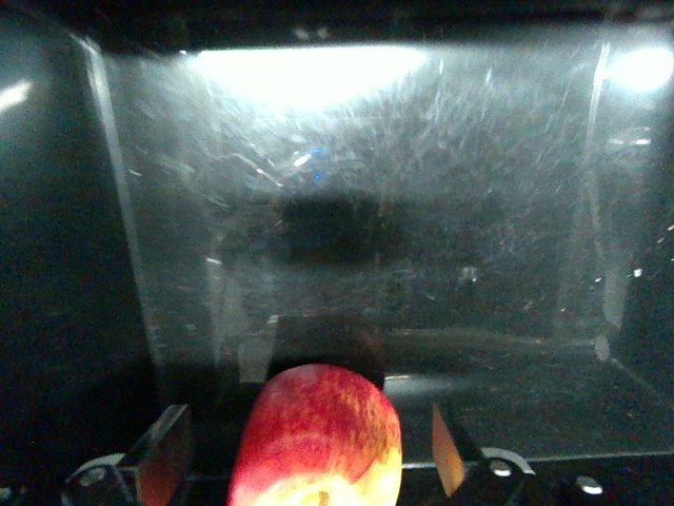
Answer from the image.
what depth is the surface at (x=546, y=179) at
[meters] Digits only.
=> 0.178
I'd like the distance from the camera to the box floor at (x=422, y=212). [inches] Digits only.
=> 7.1
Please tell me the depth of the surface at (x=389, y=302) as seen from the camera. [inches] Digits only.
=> 7.6
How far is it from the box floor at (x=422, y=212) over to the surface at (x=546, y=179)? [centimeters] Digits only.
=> 5.6
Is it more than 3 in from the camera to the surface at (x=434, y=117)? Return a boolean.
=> true
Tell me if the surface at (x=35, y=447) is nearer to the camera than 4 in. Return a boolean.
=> false
